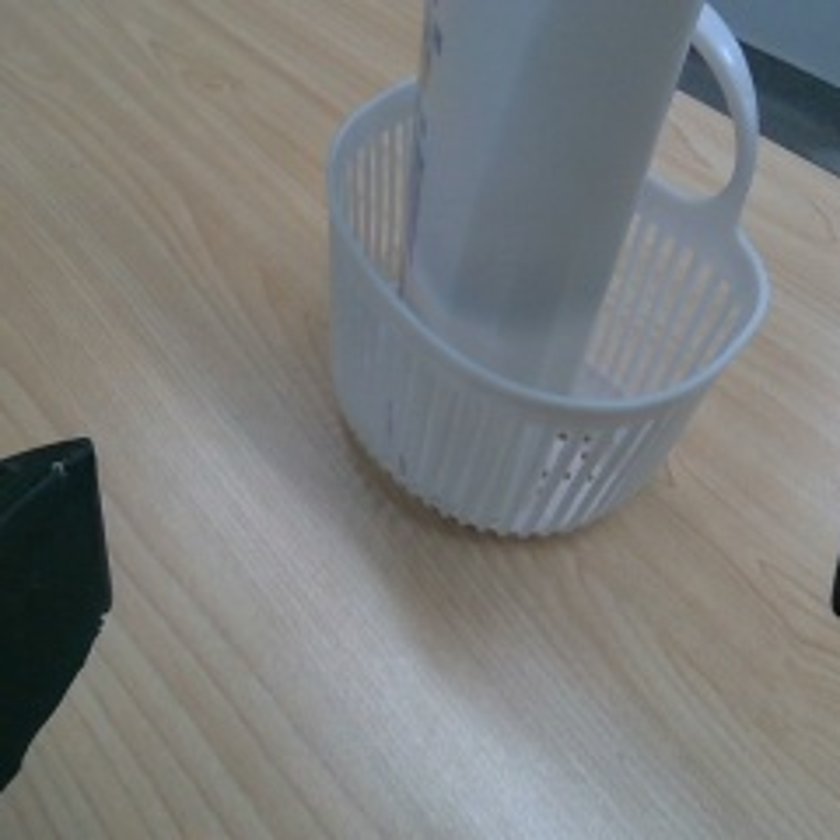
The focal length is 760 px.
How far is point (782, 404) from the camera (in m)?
0.295
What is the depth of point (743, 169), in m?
0.195
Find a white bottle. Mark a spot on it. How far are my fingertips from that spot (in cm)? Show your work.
Where the fingertips would meet: at (460, 477), depth ≈ 11.2 cm
White bottle: at (547, 75), depth ≈ 13.2 cm
Ahead = object depth - fingertip depth = 13.2 - 11.2 = 2.0 cm
Right of the fingertips ≈ 1.7 cm
Down from the fingertips ≈ -6.9 cm
Distance = √(ahead² + right² + down²) = √(2.0² + 1.7² + (-6.9)²) = 7.4 cm
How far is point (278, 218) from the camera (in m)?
0.346
